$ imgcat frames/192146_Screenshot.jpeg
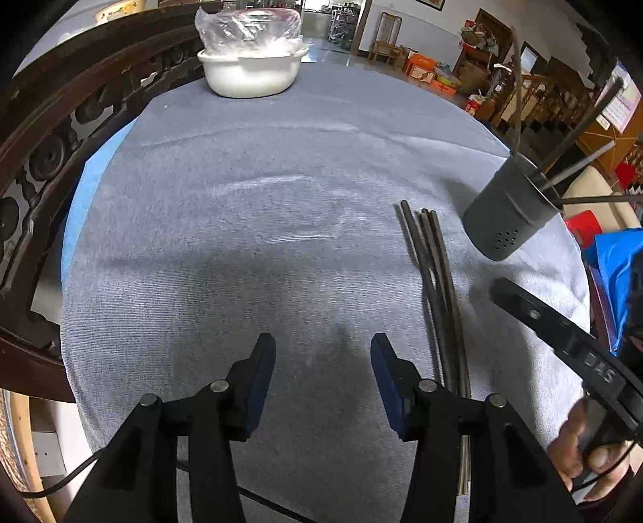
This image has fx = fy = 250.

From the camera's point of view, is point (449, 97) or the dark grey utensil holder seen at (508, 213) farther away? point (449, 97)
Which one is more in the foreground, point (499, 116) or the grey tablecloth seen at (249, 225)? the grey tablecloth seen at (249, 225)
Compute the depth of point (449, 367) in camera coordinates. about 157 mm
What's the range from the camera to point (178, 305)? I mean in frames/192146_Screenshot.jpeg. about 146 mm
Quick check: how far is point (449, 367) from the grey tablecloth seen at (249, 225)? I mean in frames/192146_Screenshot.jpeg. about 188 mm
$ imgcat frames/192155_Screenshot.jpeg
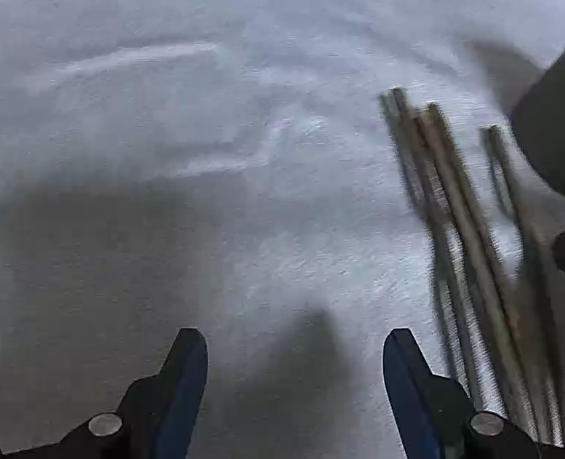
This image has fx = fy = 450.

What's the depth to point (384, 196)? about 188 mm
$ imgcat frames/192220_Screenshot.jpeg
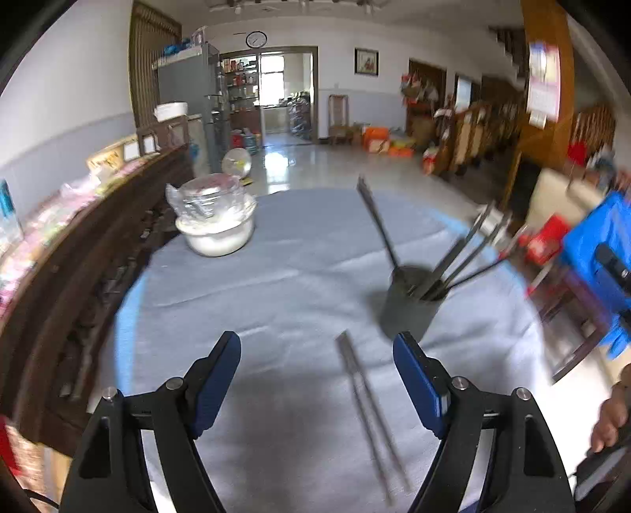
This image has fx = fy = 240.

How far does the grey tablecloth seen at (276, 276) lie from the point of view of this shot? about 448 mm
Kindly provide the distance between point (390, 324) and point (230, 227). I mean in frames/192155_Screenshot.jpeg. about 71 mm
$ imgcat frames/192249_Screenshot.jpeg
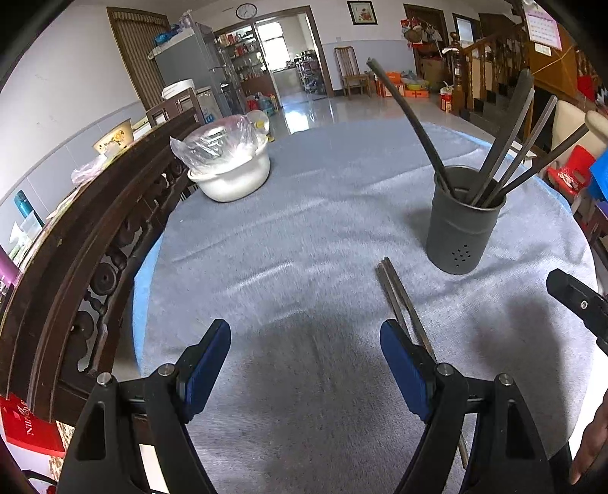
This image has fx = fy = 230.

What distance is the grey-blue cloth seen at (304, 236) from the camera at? about 327 mm
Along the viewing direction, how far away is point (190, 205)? about 493 mm
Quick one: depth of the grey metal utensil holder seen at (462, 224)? about 179 mm
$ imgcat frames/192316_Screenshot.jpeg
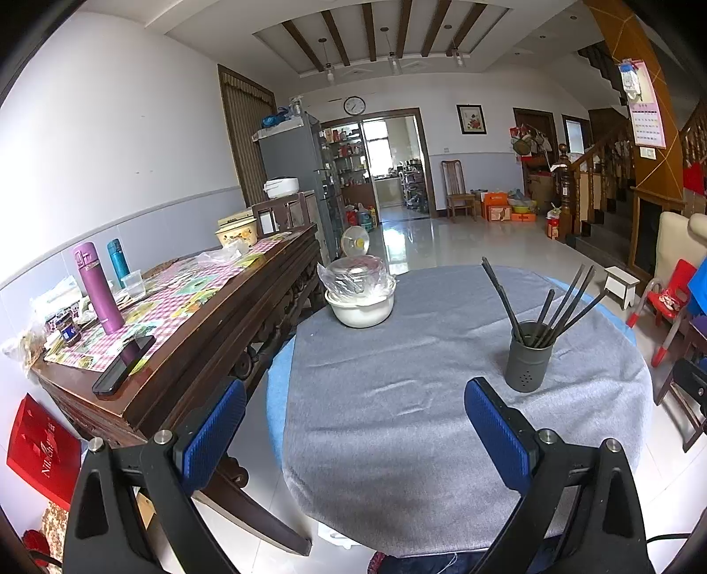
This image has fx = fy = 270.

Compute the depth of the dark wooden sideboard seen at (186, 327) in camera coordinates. about 387 mm
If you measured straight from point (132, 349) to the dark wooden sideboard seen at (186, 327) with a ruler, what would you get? about 108 mm
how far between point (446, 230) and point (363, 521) about 3849 mm
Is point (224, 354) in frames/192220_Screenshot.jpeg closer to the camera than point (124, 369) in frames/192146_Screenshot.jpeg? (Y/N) Y
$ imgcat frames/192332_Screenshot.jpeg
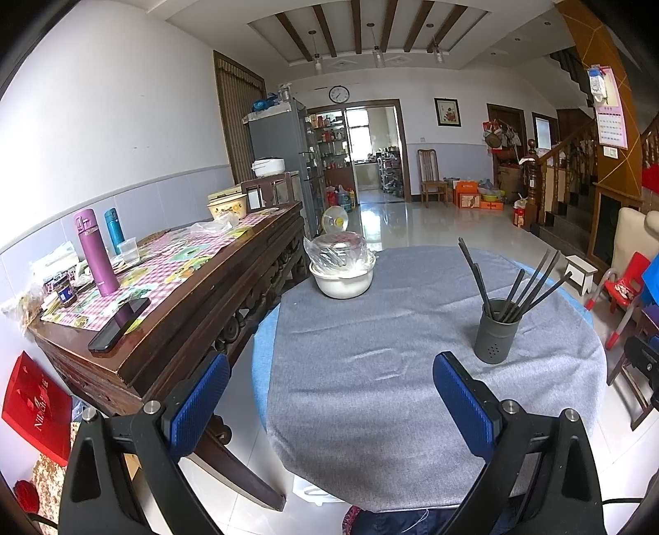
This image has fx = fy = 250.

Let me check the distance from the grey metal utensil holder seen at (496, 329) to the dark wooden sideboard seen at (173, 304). about 533 mm
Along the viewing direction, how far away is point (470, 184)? about 3589 mm
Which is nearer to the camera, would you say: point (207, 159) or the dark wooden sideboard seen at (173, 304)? the dark wooden sideboard seen at (173, 304)
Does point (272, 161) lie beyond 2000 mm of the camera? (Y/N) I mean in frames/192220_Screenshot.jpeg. Y
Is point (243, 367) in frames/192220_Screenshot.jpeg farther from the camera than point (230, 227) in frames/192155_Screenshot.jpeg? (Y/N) Y
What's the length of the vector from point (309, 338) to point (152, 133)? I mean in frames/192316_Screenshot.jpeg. about 1703 mm
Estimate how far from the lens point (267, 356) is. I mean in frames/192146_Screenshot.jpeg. about 105 mm
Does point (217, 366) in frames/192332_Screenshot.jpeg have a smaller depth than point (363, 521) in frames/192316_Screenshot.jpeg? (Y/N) Y
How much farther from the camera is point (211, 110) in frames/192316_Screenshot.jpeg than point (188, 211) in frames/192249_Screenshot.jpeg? 1232 mm
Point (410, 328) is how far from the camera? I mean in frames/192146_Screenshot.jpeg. about 168 mm
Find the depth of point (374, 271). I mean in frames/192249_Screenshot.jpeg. about 260 mm
